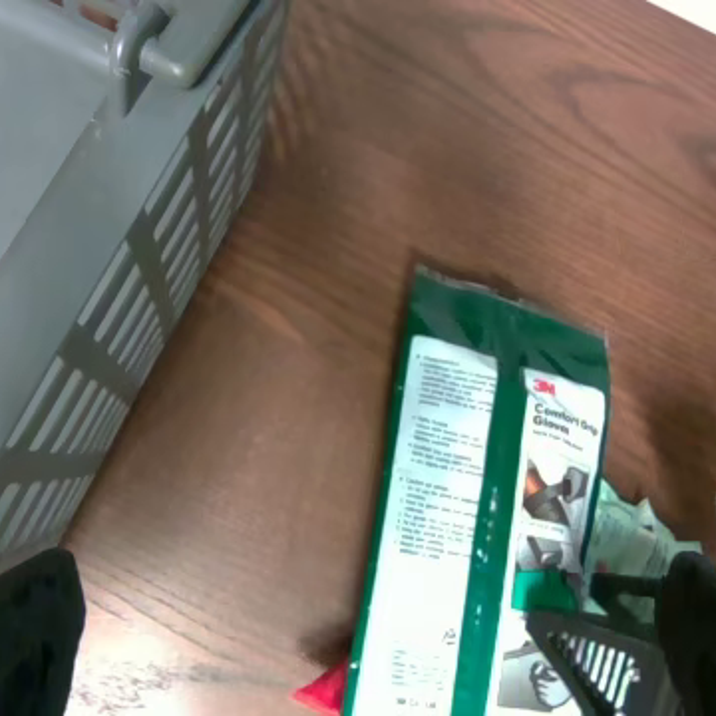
lateral correction for the packet located at (500, 404) = Right.
